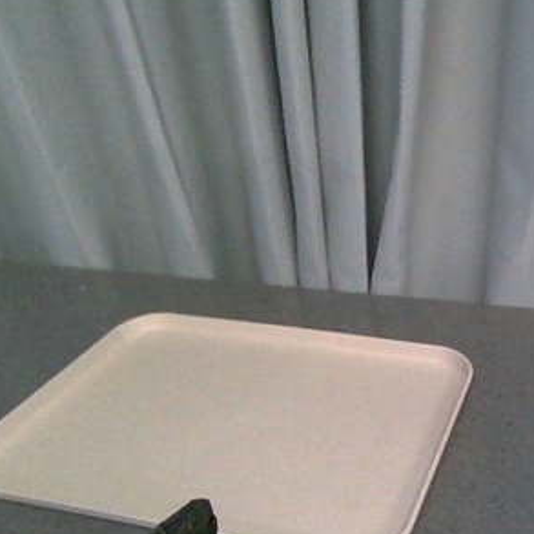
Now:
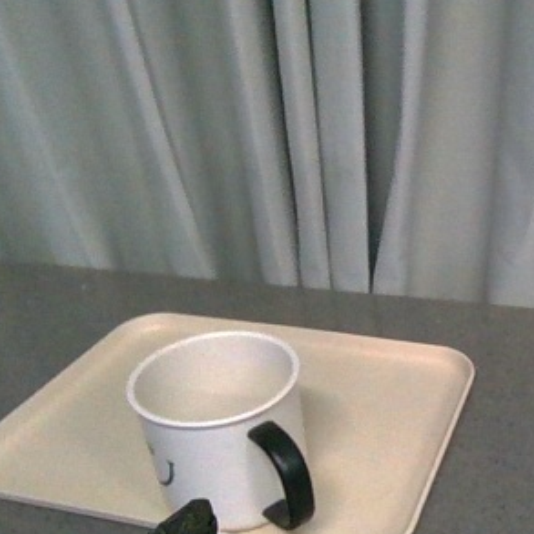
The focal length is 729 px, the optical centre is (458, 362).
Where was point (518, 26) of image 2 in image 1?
[516, 26]
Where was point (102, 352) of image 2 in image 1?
[101, 352]
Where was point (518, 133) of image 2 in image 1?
[516, 134]
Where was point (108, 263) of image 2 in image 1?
[107, 263]
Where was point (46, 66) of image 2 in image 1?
[45, 66]
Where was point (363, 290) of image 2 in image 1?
[362, 290]
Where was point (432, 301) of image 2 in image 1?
[431, 301]
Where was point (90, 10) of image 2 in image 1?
[88, 10]
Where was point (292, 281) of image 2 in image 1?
[291, 281]
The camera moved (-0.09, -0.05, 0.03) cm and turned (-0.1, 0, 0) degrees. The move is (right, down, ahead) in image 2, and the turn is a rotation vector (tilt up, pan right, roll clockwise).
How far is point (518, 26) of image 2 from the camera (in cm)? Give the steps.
In image 1: (516, 26)
Lens distortion: small
Without the rotation = (516, 26) rotated by (0.1, 0, 0) degrees = (516, 24)
Disparity in x = 516 − 518 = -2 px, too small to triangulate
Depth ≈ 53.2 cm
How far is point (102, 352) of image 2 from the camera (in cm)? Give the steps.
In image 1: (101, 352)
Lens distortion: small
Without the rotation = (101, 352) rotated by (0.1, 0, 0) degrees = (101, 351)
Disparity in x = 101 − 102 = -1 px, too small to triangulate
Depth ≈ 59.7 cm
